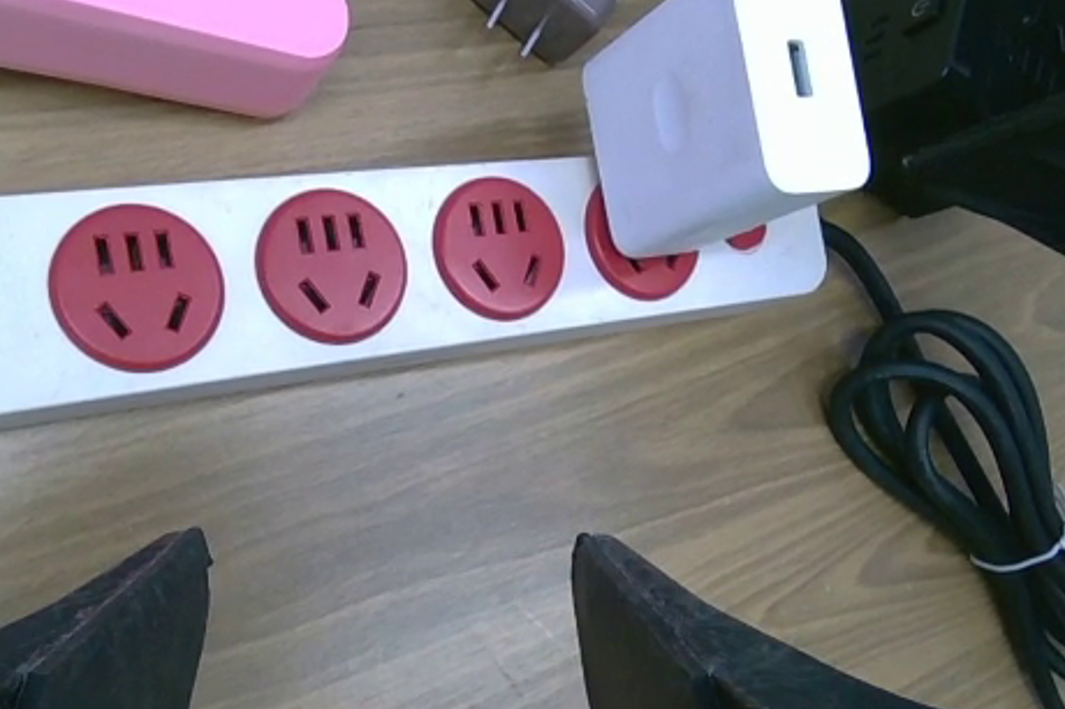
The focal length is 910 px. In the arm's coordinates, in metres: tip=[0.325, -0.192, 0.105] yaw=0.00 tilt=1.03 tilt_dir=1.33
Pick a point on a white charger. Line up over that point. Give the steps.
White charger: at (725, 96)
Where the gripper would land: (270, 546)
Offset right in the picture ≈ 0.079 m
Offset up in the picture ≈ 0.095 m
Picture right, in the arm's axes = (cos(yaw), sin(yaw)) = (cos(0.00), sin(0.00)) = (1.000, 0.000)
Picture up, in the arm's axes = (-sin(yaw), cos(yaw)) = (0.000, 1.000)
Move = offset right × picture right + offset up × picture up = 0.079 × (1.000, 0.000) + 0.095 × (0.000, 1.000) = (0.079, 0.095) m
Target = tip + move = (0.325, -0.192) + (0.079, 0.095) = (0.404, -0.097) m
Length of the move = √(0.079² + 0.095²) = 0.124 m
Lined up before the move (within 0.02 m)? 0.124 ≥ 0.02, so no
